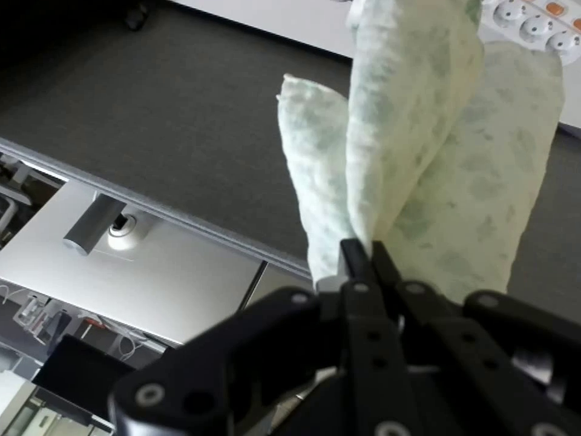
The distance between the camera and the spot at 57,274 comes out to 1106 mm.
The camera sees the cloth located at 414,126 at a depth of 171 mm.
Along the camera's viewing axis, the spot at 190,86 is 766 mm out.
